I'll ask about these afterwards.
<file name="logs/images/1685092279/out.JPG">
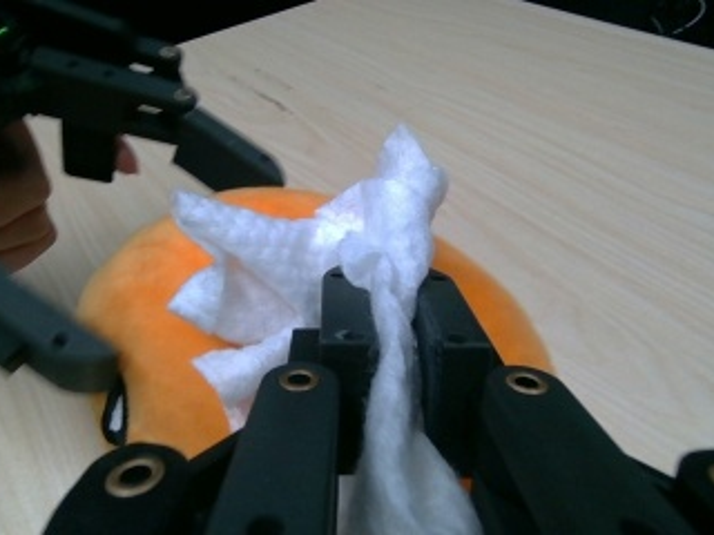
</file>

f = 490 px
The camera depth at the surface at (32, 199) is 6.6 inches.
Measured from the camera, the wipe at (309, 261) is 4.3 inches away.
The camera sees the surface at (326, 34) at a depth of 19.7 inches.
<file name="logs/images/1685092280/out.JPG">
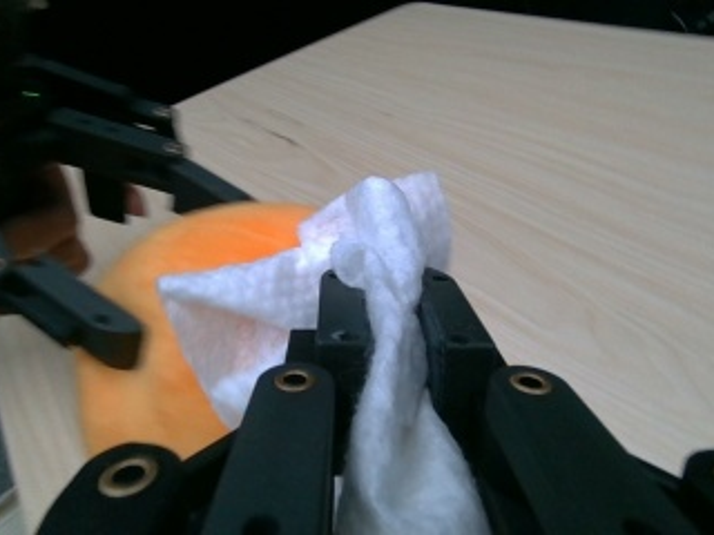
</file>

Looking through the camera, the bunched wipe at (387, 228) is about 3.9 inches away.
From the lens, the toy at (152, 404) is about 4.2 inches away.
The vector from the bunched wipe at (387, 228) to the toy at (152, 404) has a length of 2.6 inches.
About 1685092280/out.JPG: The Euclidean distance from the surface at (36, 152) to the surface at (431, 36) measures 19.1 inches.
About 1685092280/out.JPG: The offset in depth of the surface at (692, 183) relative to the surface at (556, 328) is 2.5 inches.
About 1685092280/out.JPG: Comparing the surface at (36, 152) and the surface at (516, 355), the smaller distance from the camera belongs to the surface at (36, 152).
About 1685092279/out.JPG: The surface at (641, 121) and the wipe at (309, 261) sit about 13.7 inches from each other.
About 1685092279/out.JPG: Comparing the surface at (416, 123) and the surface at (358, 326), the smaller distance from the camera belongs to the surface at (358, 326).
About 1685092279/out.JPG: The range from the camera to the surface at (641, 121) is 14.2 inches.
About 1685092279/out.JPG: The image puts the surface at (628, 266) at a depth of 10.2 inches.
